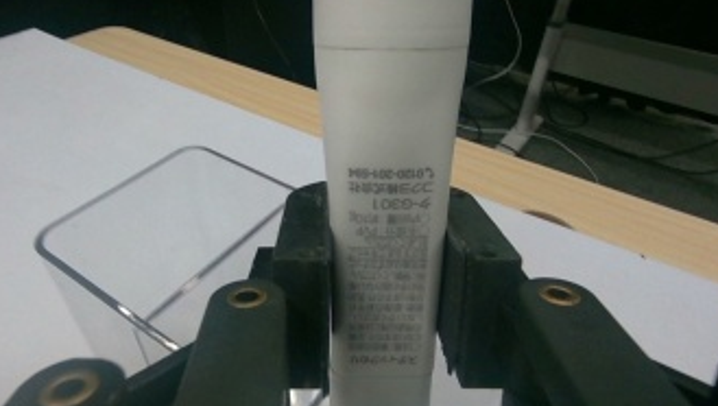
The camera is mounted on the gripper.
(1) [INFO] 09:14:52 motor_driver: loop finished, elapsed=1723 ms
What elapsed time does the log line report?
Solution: The log line reports an elapsed time of 1723 ms.
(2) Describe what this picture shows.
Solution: A dark gripper holds a white glue stick with upside-down Japanese text on it, above a white surface with a clear open container to the left.
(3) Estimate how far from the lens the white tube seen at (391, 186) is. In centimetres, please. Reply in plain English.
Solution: It's roughly 8.2 cm from the lens.
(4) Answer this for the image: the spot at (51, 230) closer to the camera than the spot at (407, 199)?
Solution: nope
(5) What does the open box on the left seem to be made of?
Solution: It seems to be made of clear plastic.
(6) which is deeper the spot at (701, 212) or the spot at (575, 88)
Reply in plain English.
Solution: I think the spot at (575, 88).
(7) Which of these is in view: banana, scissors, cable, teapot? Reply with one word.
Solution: Cable
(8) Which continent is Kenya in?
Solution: Kenya is in Africa.
